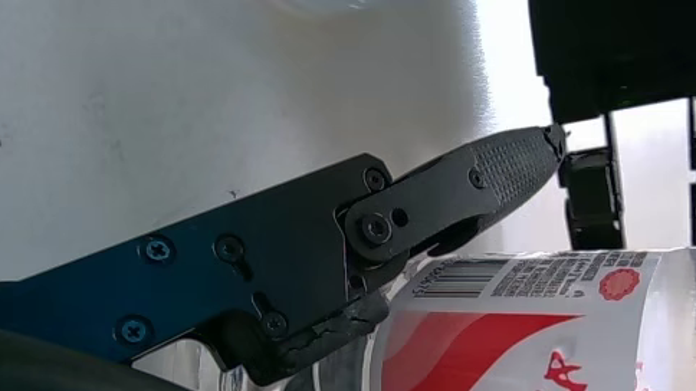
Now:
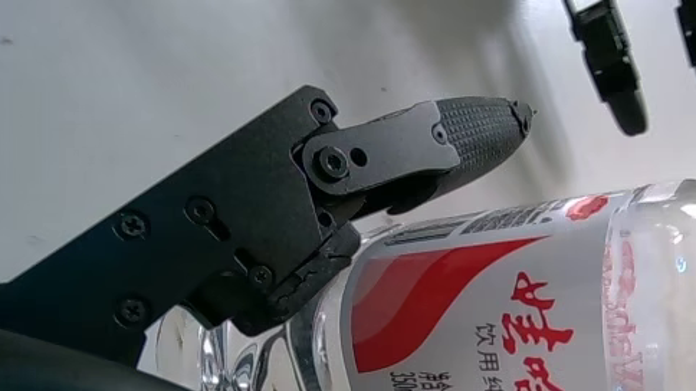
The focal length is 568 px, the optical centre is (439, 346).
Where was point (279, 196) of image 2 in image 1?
moved
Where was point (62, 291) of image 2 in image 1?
on the gripper
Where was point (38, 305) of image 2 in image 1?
on the gripper
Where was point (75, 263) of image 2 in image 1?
on the gripper
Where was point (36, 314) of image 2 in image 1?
on the gripper
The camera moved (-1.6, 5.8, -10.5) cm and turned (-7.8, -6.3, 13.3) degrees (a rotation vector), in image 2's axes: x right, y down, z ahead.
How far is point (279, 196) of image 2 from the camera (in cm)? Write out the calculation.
In image 1: it moved, so can't triangulate
Depth ≈ 8.2 cm
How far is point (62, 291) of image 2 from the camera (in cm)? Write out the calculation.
In image 1: it moves with the camera, so can't triangulate
Depth ≈ 6.5 cm
